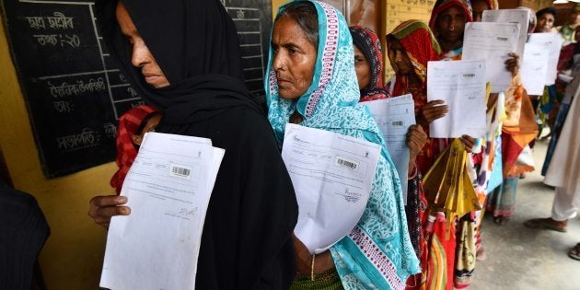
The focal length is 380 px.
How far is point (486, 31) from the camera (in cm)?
143.9
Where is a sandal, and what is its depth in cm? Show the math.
Location: (544, 225)
Edges: (525, 222), (567, 230)
Size in pixels = sqrt((567 - 525)**2 + (230 - 222)**2) = 43 px
Real size ~ 25.6 cm
Depth = focal length * real size / size in pixels = 380 * 25.6 / 43 = 226.2 cm
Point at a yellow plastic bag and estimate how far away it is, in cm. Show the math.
Location: (451, 183)
Edges: (453, 140), (453, 219)
Size in pixels = 219 - 140 = 79 px
Real size ~ 28.8 cm
Depth = focal length * real size / size in pixels = 380 * 28.8 / 79 = 138.5 cm
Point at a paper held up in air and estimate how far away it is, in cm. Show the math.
Location: (328, 182)
Edges: (327, 131), (330, 247)
Size in pixels = sqrt((330 - 327)**2 + (247 - 131)**2) = 116 px
Real size ~ 25.5 cm
Depth = focal length * real size / size in pixels = 380 * 25.5 / 116 = 83.5 cm
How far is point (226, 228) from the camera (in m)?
0.72
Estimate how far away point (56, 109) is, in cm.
119.1
